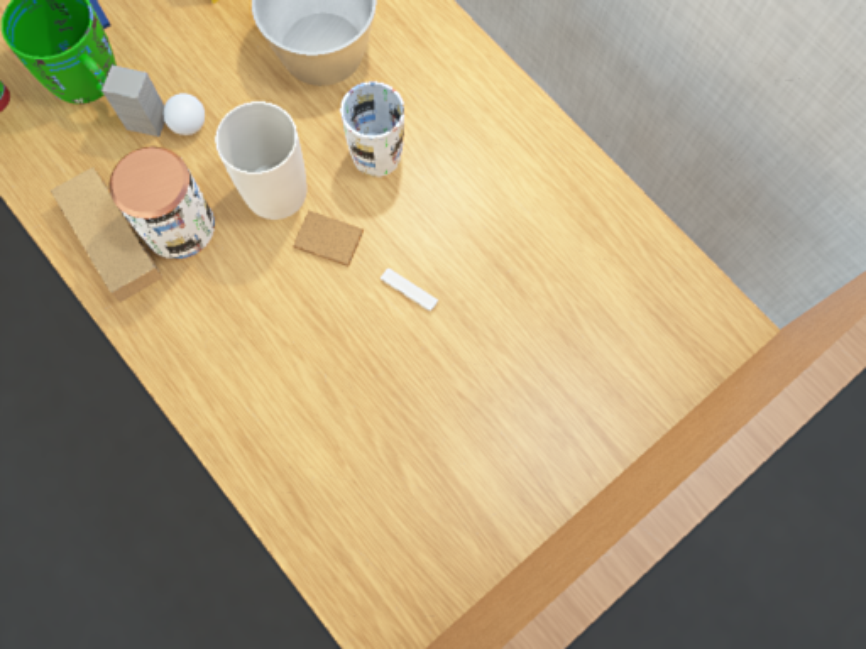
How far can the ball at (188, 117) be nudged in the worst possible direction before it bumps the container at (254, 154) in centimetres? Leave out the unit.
7
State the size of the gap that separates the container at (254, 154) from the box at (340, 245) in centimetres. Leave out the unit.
1
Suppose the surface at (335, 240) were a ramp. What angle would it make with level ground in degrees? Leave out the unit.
0
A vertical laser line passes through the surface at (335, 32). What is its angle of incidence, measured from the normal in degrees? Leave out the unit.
0
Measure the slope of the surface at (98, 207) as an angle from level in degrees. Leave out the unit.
0
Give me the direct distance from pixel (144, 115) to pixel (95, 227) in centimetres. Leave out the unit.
13
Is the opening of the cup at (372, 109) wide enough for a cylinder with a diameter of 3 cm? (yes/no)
yes
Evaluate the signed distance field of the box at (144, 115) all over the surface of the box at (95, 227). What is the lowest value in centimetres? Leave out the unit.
6
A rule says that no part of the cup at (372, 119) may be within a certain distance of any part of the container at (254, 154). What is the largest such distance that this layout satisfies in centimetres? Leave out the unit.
5
